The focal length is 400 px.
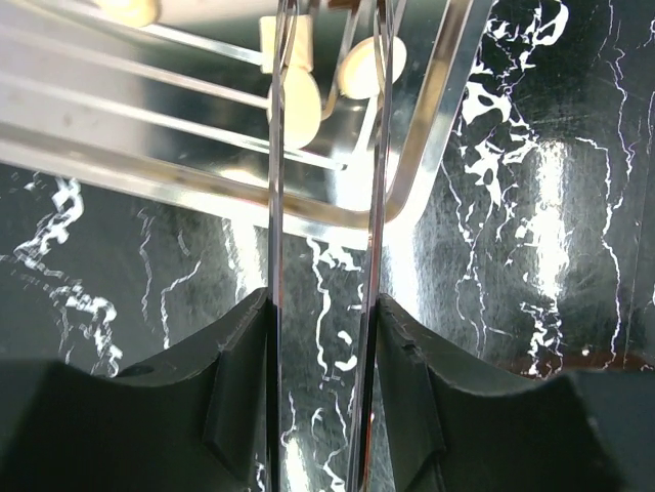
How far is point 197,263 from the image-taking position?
0.812 ft

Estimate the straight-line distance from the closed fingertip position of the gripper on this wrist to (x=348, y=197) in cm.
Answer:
10.0

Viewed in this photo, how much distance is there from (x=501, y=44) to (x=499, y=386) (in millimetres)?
210

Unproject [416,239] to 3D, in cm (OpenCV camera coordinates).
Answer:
(5.3, -0.6, 24.5)

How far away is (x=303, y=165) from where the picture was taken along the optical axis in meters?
0.230

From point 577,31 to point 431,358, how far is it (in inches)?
8.64

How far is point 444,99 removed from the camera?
0.213m

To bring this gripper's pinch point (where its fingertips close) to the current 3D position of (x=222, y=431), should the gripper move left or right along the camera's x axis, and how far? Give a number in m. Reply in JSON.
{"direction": "left", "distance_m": 0.019}

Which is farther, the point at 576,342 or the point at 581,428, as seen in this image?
the point at 576,342

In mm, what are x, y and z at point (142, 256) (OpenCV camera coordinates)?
(-115, 4, 246)

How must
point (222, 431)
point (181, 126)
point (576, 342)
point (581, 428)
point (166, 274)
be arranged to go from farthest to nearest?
point (576, 342) > point (166, 274) > point (181, 126) > point (222, 431) > point (581, 428)

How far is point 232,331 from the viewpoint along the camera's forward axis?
10.0 cm

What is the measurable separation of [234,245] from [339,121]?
9.6 centimetres

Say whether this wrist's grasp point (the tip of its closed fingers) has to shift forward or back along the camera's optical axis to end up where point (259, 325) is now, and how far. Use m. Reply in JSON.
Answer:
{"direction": "back", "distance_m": 0.030}

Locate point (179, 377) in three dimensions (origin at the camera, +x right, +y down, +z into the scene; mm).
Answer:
(-25, 21, 67)

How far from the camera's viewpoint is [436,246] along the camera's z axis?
247mm

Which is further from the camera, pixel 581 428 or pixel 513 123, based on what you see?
pixel 513 123

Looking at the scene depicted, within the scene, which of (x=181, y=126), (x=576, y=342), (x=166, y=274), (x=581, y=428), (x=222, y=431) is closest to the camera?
(x=581, y=428)

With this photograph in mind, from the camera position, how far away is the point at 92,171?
22.0 centimetres

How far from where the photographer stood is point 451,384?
64 mm

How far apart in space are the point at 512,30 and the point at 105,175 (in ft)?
0.771

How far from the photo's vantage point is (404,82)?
21.7 centimetres

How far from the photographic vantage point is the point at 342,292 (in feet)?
0.837

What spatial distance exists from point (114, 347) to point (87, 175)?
11.6cm

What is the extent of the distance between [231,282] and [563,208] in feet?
0.687

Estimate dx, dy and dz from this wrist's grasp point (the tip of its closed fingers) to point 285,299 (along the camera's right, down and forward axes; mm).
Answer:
(-26, 13, 107)
